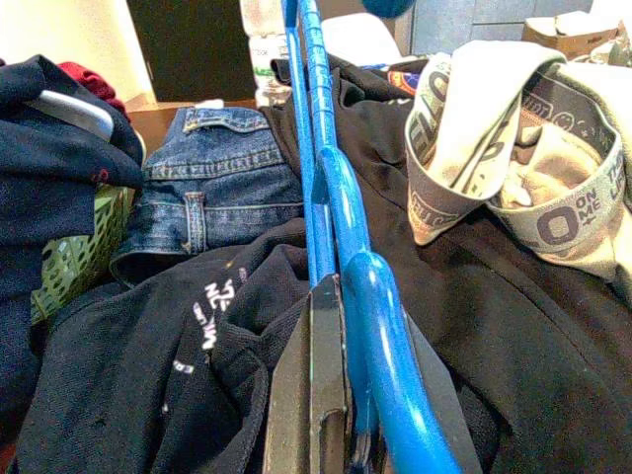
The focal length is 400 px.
Say the depth of the blue bar at (341, 238). In centimetres, please.

Approximately 9.0 cm

Based on this photo, what's the distance between the blue bar at (341, 238) and point (536, 365)? In centimetres, please.

Approximately 12.7 cm

Tell me the distance from the viewpoint to point (536, 365). In centimetres, please.

Approximately 16.4 cm

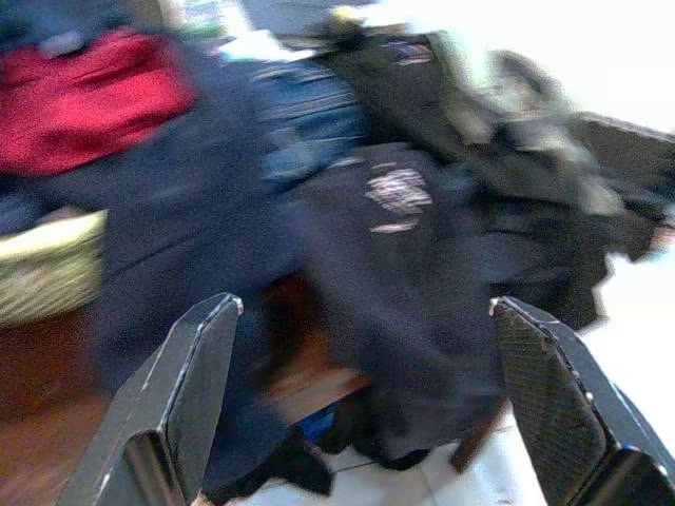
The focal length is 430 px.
Say the depth of the black garment at (423, 275). In centimetres, please.

Approximately 27.3 cm

Based on this photo, what's the distance between point (493, 224) and point (100, 40)? In centimetres, please.

Approximately 29.1 cm

Tell me the distance from the viewpoint to point (130, 251). In centimetres, please.

Approximately 15.8 cm

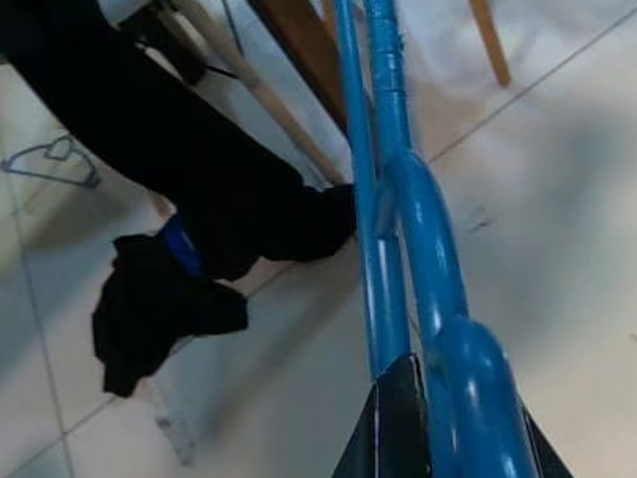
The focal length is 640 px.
Say the depth of point (238, 65). In centimetres, please.

Approximately 93.9 cm

Based on this photo, what's the distance between point (327, 311) and point (169, 227)? In centimetres, please.

Approximately 32.9 cm

Tell me the distance from the viewpoint to point (473, 164). In centimetres, please.

Approximately 93.1 cm

